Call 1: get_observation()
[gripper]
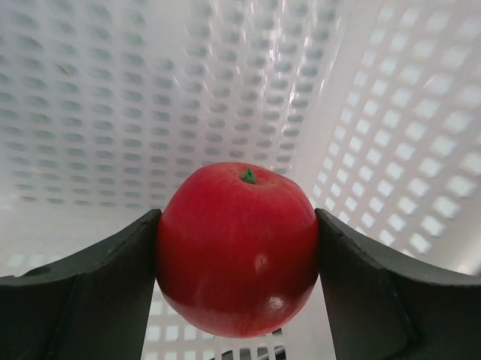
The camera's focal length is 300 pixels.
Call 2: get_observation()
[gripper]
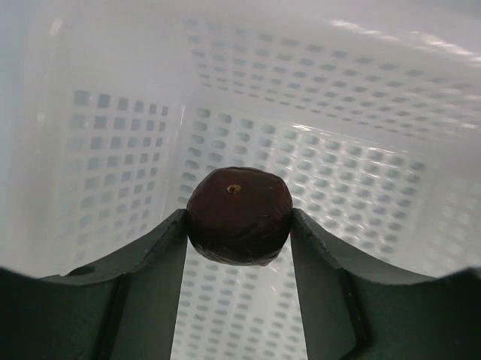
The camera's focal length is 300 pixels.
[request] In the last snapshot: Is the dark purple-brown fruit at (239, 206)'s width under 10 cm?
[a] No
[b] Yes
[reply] [b]
